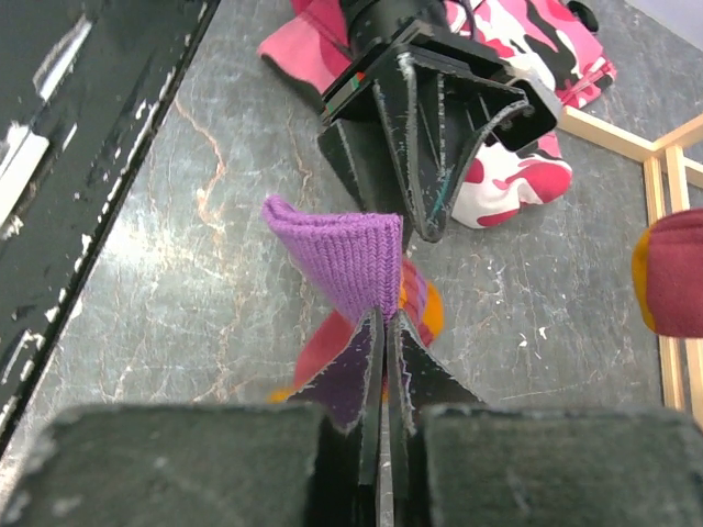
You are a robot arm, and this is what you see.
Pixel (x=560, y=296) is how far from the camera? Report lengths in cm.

43.1 cm

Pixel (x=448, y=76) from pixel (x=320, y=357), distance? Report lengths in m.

0.204 m

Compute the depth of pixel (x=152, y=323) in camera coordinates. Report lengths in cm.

31.6 cm

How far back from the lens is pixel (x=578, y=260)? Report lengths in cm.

45.0 cm

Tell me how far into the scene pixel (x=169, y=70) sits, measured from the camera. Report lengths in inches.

14.5 in

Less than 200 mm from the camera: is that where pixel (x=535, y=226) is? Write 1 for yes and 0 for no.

0

